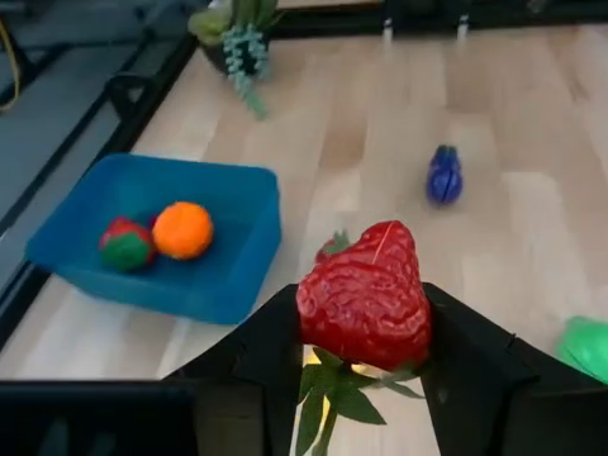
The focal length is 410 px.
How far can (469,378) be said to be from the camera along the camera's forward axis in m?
0.068

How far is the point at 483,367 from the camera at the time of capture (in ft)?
0.206

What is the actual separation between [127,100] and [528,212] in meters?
0.519

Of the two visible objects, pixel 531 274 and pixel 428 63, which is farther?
pixel 428 63

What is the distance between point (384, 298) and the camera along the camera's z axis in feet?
0.282

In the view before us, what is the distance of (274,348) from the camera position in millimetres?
70

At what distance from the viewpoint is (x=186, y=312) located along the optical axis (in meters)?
0.325

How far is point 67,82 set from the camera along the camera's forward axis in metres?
2.453

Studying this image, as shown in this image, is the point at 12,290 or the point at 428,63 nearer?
the point at 12,290

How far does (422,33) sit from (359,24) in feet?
0.313

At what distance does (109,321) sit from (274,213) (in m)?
0.167

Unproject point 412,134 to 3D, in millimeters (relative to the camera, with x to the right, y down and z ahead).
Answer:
(121, -104, 454)

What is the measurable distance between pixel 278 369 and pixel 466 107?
478mm

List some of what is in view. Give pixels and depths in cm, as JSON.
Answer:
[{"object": "red strawberry", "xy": [365, 300], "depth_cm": 8.6}]

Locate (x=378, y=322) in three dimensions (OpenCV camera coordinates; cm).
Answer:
(1.5, 2.0, 8.4)

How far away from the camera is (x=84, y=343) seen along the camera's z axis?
1.124 ft

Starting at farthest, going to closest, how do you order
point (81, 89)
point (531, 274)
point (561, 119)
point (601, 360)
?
1. point (81, 89)
2. point (561, 119)
3. point (531, 274)
4. point (601, 360)

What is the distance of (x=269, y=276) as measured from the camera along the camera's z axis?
1.174 ft
